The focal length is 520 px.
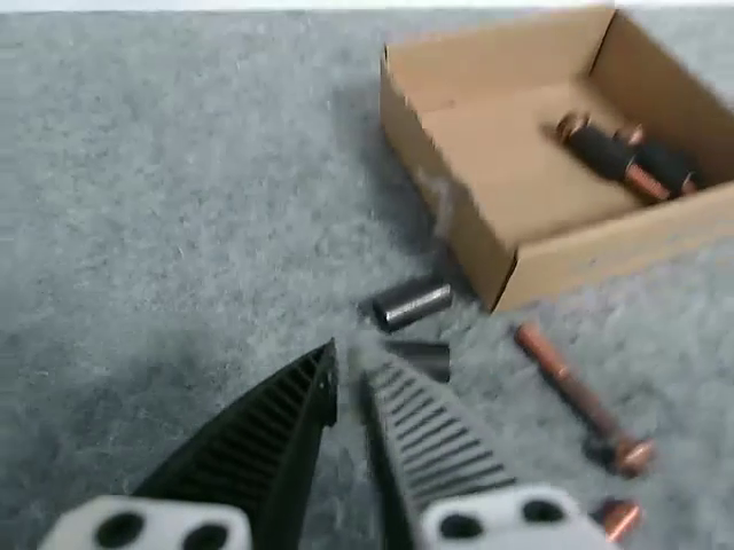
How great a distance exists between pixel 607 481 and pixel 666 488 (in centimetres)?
2.3

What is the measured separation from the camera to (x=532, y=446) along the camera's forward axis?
0.212 m

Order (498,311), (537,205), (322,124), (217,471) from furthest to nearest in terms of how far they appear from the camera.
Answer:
(322,124) → (537,205) → (498,311) → (217,471)

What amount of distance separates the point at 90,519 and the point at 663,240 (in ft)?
0.832

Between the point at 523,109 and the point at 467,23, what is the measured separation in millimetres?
102

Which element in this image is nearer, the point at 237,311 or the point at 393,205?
the point at 237,311

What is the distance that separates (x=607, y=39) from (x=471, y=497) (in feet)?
1.107

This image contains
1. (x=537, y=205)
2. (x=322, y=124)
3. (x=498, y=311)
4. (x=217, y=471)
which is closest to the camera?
(x=217, y=471)

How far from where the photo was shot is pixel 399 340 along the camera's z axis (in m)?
0.237

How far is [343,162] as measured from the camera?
30.1 cm

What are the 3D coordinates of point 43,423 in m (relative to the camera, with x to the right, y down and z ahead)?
(-0.136, 0.062, 0.217)

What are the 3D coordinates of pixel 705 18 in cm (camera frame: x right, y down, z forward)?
(25.5, -19.4, 38.7)

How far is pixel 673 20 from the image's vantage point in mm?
386

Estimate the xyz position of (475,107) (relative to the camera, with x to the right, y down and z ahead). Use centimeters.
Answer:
(6.8, -10.7, 32.8)

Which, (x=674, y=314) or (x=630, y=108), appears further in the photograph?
(x=630, y=108)

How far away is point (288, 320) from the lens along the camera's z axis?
0.799 feet

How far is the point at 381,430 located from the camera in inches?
3.86

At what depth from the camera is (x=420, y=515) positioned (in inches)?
3.05

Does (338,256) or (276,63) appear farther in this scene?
(276,63)

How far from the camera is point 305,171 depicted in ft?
0.974

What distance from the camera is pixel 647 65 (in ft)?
1.010

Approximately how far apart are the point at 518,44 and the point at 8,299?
0.309 m

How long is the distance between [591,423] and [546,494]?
0.505 ft
